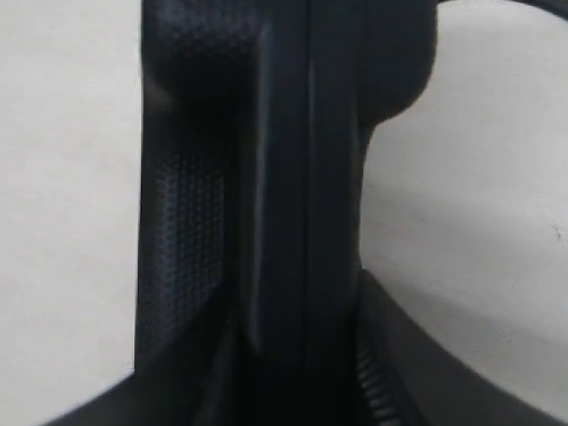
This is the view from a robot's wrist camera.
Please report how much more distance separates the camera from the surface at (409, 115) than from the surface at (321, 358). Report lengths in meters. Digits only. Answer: 0.181
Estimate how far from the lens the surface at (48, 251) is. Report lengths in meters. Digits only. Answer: 0.377
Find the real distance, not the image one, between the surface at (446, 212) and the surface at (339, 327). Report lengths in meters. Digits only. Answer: 0.186
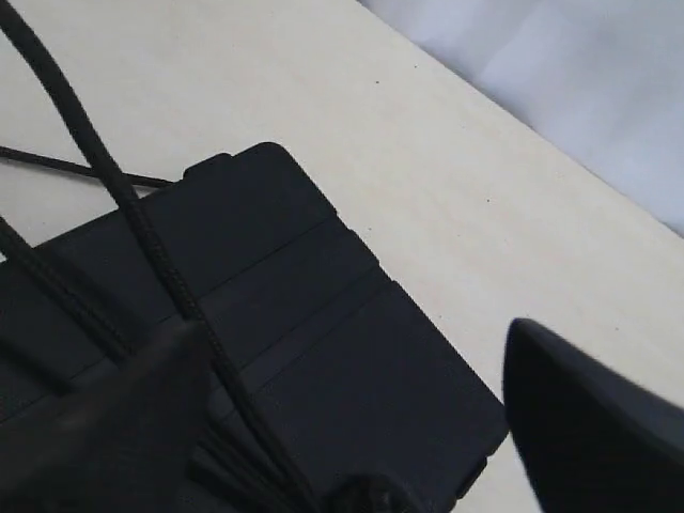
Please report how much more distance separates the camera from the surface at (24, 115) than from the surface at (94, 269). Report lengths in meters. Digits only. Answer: 0.085
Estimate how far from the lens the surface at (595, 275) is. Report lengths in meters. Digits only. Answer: 0.466
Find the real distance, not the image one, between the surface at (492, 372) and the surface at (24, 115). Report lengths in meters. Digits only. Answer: 0.345
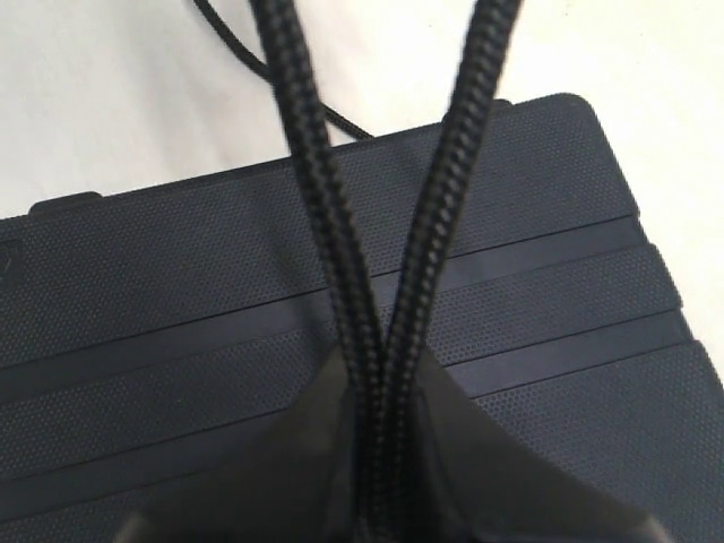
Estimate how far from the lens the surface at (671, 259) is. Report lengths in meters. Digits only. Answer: 0.276
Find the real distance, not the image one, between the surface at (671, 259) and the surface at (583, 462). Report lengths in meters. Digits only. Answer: 0.163
